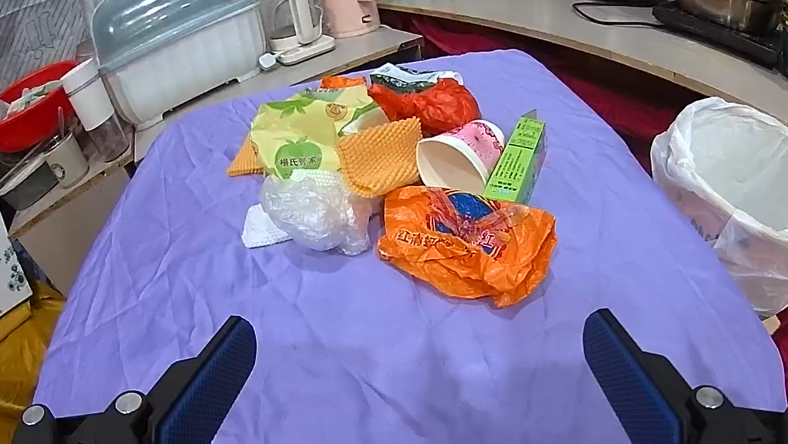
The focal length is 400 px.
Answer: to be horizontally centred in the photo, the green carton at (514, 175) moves left.
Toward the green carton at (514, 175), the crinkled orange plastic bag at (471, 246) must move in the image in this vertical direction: up.
